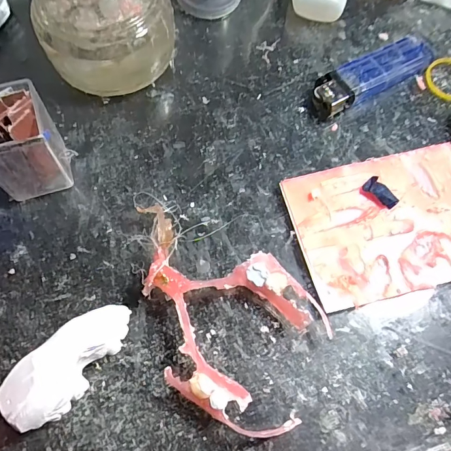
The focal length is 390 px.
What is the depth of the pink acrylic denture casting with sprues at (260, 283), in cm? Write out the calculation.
Edges: (137, 207), (291, 429)
Actual size: about 12.8 cm
Size in the image = sqrt((291 - 137)^2 + (429 - 207)^2) = 270 px
Depth = focal length * actual size / size in the image = 390 * 12.8 / 270 = 18.5 cm
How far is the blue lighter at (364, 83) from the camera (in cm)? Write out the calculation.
Edges: (312, 105), (427, 45)
Actual size: about 8.0 cm
Size in the image = sqrt((427 - 312)^2 + (105 - 45)^2) = 130 px
Depth = focal length * actual size / size in the image = 390 * 8.0 / 130 = 24.0 cm
